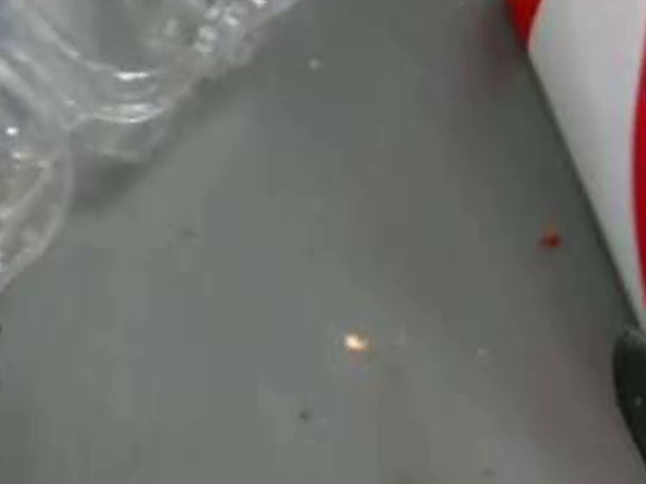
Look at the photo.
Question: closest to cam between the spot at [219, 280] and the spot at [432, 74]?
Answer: the spot at [219, 280]

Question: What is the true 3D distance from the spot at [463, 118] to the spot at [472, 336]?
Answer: roughly 10.0 cm

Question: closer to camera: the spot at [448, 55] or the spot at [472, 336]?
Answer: the spot at [472, 336]

